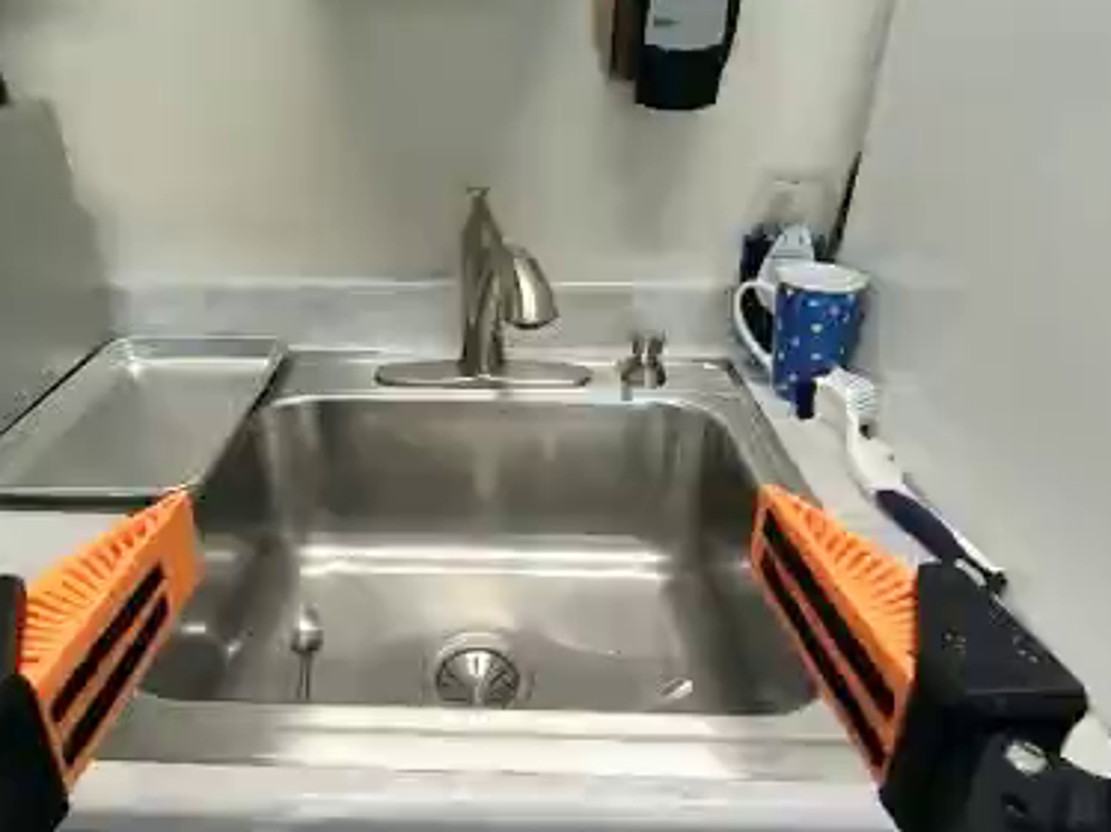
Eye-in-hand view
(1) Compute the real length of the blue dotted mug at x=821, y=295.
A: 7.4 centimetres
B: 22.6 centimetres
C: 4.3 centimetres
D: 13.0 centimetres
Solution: D: 13.0 centimetres
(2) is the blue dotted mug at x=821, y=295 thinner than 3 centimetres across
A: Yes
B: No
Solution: B: No
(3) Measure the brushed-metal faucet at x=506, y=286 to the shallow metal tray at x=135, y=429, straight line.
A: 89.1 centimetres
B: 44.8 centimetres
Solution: B: 44.8 centimetres
